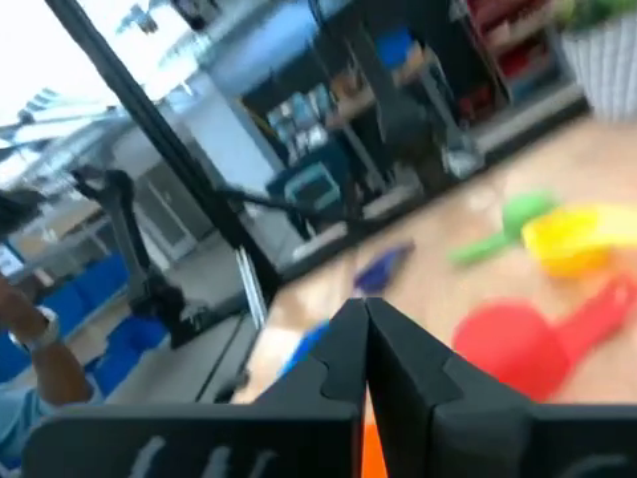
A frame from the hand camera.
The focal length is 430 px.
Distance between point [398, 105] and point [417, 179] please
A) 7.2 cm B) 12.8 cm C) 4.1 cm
B
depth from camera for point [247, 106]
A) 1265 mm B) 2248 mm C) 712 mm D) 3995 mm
D
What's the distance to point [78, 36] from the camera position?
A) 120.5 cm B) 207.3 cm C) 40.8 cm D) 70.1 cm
D
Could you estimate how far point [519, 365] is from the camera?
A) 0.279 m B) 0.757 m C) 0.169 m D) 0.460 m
A
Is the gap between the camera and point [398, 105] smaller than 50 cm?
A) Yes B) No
B
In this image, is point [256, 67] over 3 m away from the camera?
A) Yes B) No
A
